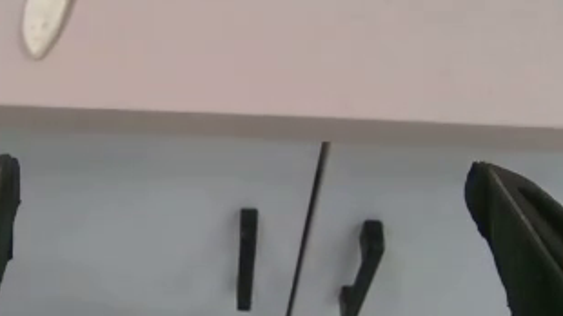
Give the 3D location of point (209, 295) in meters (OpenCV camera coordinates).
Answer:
(-0.060, 0.113, 0.480)

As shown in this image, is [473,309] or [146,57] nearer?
[146,57]

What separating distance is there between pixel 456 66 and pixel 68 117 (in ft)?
0.745

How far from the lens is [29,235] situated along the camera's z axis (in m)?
0.421

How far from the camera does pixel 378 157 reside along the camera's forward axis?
361mm

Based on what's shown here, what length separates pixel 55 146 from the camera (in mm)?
352

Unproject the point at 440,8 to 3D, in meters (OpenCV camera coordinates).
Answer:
(0.101, -0.097, 0.409)

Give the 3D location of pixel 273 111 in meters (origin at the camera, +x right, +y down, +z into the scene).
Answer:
(-0.006, -0.025, 0.329)

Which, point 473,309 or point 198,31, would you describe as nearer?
point 198,31

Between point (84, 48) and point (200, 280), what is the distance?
0.206m

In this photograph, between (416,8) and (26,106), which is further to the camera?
(416,8)

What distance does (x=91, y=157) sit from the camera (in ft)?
1.172

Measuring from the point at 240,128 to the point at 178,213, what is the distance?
0.101 m

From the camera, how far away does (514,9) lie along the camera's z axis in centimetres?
41.1

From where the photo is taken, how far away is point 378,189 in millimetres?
384

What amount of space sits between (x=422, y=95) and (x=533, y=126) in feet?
0.192

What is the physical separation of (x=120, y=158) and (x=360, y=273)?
186 mm

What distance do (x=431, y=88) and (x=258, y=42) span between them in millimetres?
104

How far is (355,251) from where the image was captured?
433mm

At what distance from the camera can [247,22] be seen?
15.07 inches

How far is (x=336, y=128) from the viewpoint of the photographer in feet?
1.094
